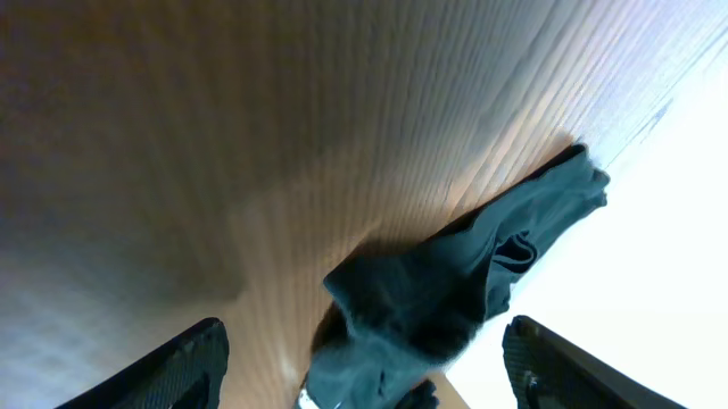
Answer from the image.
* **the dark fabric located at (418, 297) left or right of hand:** Right.
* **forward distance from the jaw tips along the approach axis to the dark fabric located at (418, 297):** 1.9 inches.
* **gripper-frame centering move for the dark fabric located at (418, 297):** Right 0.9 inches; down 1.1 inches.
